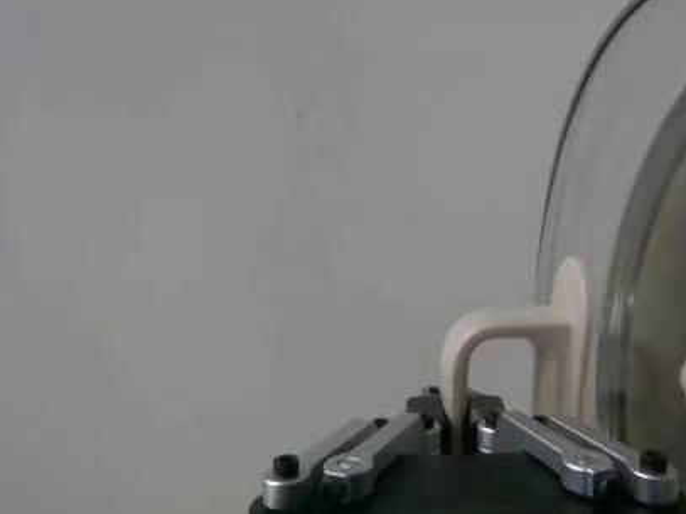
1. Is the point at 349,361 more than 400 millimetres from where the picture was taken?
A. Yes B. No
A.
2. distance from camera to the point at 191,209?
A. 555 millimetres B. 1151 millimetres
A.
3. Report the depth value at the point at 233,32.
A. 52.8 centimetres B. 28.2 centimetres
A.
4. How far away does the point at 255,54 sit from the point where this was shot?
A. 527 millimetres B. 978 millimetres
A.
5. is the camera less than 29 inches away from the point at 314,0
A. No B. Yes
B.
